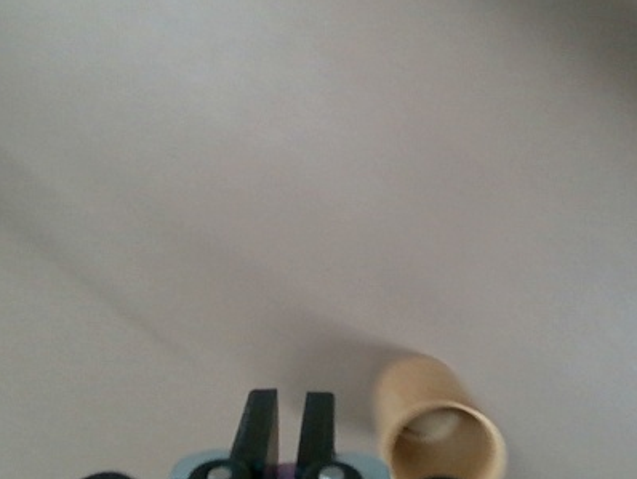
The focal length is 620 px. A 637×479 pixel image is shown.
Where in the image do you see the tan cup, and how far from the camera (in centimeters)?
(439, 425), 53.1 centimeters

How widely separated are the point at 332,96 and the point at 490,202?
16.7 centimetres

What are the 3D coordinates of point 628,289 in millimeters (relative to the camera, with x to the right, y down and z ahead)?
(274, 44, 541)

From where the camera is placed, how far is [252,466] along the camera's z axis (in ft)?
0.422

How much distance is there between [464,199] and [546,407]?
0.650ft

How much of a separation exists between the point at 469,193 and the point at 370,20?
175 mm

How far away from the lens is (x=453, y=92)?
53.3 cm

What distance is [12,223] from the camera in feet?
1.810

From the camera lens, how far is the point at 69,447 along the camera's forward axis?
564mm

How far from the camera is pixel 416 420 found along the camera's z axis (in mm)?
534

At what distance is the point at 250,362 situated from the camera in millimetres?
554

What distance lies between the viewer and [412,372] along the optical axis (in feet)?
1.646

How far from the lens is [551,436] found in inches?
21.72

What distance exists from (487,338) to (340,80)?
0.856 ft

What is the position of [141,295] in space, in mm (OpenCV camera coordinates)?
(-155, 49, 553)
